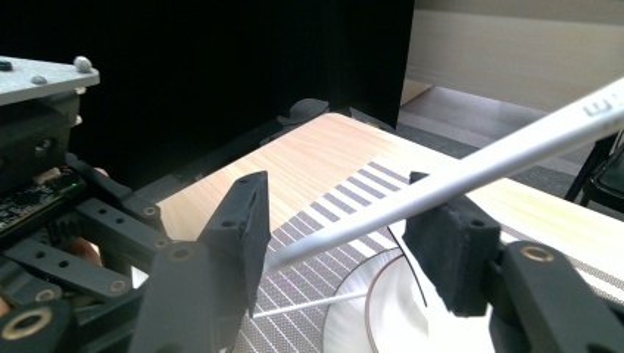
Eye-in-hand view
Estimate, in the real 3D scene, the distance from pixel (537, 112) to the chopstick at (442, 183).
Approximately 205.3 cm.

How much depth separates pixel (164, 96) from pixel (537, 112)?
Approximately 48.2 cm.

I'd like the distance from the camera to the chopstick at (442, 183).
Approximately 7.7 cm.

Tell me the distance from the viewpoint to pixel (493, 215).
Approximately 35.9 cm.

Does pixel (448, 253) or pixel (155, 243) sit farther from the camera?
Pixel (155, 243).

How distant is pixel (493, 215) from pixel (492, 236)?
Approximately 33.6 cm.

